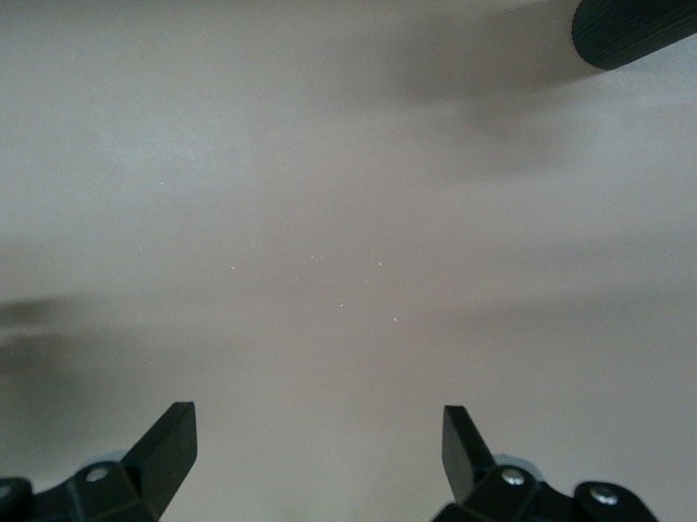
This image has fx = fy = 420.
Of the two, the spot at pixel (671,38) and the spot at pixel (223,97), which one is farther back? spot at pixel (223,97)
